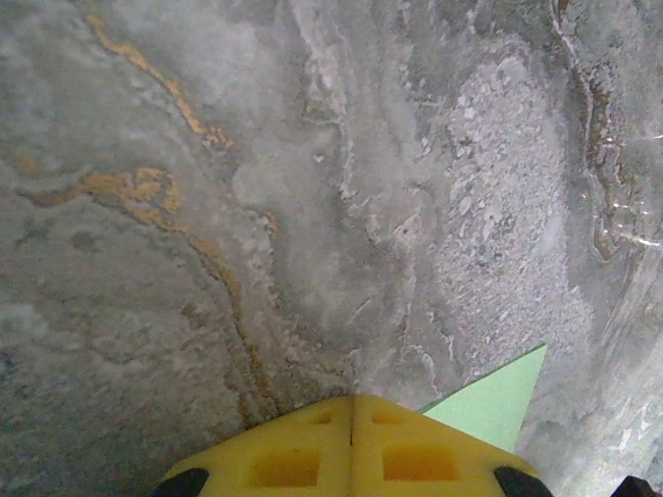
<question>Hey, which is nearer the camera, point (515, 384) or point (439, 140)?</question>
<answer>Point (439, 140)</answer>
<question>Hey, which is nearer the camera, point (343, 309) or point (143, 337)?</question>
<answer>Point (143, 337)</answer>
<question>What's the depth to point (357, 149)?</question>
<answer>71 mm</answer>
